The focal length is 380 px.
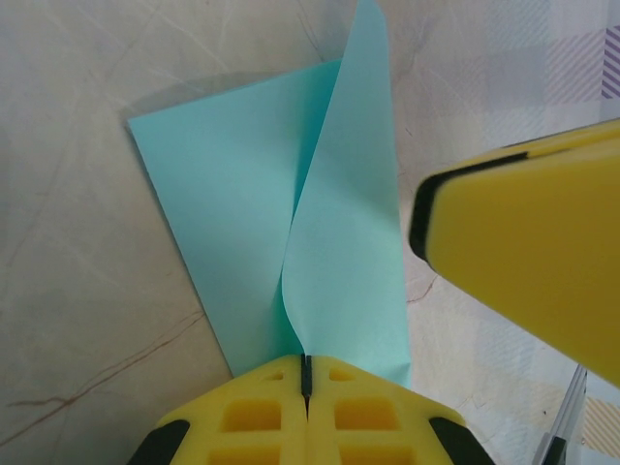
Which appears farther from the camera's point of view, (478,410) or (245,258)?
(478,410)

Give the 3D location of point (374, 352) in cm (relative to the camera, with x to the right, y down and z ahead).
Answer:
(2.2, 3.8, 12.2)

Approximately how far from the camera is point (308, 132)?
92 millimetres

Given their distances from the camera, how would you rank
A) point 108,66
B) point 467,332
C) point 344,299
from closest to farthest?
point 108,66
point 344,299
point 467,332

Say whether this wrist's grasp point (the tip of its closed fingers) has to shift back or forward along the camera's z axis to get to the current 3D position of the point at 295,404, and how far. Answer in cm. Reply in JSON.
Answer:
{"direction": "back", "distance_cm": 2.5}

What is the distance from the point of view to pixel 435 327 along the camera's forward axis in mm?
158

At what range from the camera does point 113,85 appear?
6.0 centimetres

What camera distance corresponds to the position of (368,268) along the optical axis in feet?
0.378

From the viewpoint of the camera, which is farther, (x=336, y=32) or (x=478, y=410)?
(x=478, y=410)

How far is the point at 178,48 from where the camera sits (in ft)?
0.221

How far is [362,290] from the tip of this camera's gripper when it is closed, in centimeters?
3.3

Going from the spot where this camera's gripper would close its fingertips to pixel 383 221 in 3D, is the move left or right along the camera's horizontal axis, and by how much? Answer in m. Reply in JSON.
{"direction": "right", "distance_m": 0.024}

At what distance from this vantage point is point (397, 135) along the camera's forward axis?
0.123m

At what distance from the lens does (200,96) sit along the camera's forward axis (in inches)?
2.81

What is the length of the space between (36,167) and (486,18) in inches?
7.48

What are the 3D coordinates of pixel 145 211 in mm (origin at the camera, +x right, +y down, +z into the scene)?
(-28, -4, 66)

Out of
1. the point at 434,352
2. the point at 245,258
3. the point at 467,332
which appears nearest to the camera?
the point at 245,258

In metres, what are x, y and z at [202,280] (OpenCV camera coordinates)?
(-0.020, 0.009, 0.075)

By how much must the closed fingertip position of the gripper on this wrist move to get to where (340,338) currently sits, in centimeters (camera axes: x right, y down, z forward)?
(1.0, -0.5, 1.6)

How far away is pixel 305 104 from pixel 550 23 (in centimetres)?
25.4

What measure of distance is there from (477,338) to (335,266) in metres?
0.130

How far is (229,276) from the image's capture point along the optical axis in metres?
0.080

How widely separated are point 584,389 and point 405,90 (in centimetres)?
64.1

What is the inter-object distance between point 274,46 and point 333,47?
2.1cm

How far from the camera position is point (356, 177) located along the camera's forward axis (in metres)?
0.108

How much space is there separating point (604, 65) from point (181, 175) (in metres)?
0.564

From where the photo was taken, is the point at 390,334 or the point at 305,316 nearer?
the point at 305,316
